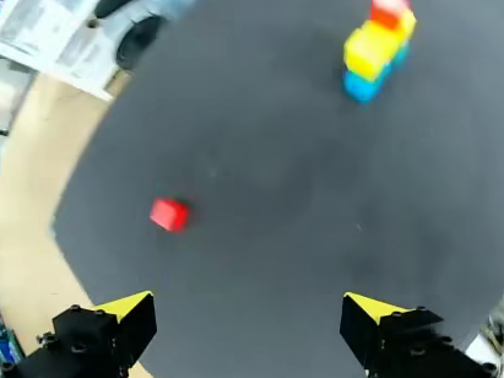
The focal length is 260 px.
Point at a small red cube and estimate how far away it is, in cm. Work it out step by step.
Location: (169, 214)
Edges: (153, 206), (185, 222)
Size in pixels = sqrt((185 - 153)**2 + (222 - 206)**2) = 36 px
True size ~ 4.6 cm
Distance from the camera = focal length * true size / size in pixels = 260 * 4.6 / 36 = 33.2 cm
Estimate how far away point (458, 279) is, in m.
0.220
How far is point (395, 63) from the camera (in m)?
0.256
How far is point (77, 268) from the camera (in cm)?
39.5
